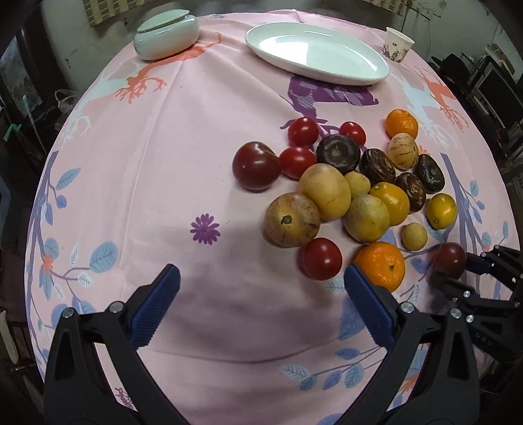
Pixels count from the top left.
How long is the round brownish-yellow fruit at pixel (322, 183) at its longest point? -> 0.043 m
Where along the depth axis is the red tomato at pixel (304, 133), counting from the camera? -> 0.179 m
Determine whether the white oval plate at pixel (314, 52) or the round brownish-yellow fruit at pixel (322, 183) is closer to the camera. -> the round brownish-yellow fruit
